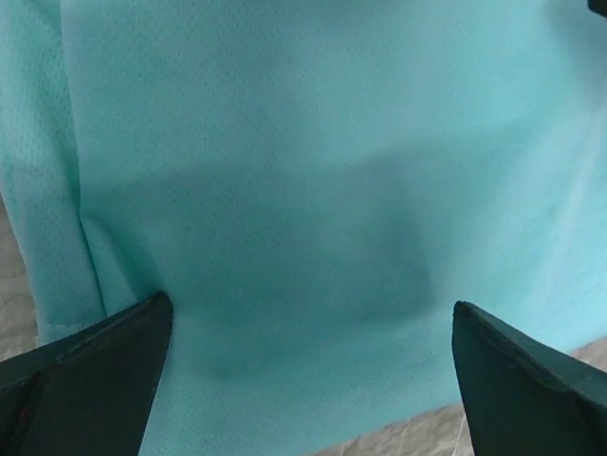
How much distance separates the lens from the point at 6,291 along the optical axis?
0.452 feet

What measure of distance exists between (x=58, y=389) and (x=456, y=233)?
0.446 ft

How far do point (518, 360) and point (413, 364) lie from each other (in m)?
0.097

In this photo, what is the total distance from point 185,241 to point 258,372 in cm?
5.2

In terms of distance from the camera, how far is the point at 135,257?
0.137 meters

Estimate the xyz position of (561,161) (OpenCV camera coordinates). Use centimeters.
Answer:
(10.5, -2.7, 19.6)

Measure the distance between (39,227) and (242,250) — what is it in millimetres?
54

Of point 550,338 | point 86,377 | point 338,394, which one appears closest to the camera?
point 86,377

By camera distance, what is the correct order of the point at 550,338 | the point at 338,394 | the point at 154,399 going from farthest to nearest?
the point at 550,338 → the point at 338,394 → the point at 154,399

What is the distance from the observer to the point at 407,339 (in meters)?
0.182

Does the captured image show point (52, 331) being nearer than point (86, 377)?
No

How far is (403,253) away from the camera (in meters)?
0.169

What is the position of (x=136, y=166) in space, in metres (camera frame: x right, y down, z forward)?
(-0.043, -0.016, 0.130)

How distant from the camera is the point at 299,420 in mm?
173

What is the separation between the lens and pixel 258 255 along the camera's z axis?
15.3cm

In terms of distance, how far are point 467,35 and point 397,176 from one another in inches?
1.99

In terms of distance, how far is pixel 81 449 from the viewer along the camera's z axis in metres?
0.099

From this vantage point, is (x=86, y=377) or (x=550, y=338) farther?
(x=550, y=338)

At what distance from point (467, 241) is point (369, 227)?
0.044m

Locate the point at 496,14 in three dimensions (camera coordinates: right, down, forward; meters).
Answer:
(0.065, -0.071, 0.164)

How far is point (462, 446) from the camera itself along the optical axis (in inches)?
9.97

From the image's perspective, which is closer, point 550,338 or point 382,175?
point 382,175

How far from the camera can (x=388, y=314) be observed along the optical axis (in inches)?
6.84
